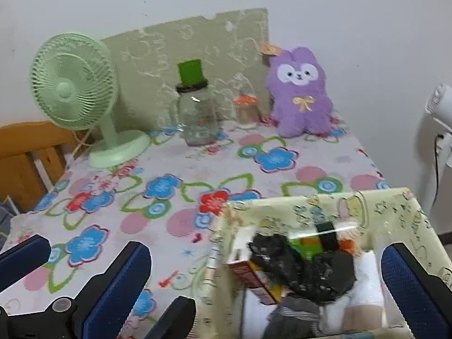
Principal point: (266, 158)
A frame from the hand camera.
Measured from the camera, what are the coordinates of the fan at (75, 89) along x right, y down, z forward? Please use centimeters.
(-37.5, -14.9, 45.2)
xyz of the purple plush relative to the camera, in centimeters, axes x right, y down, z forward.
(6.9, -19.1, 60.5)
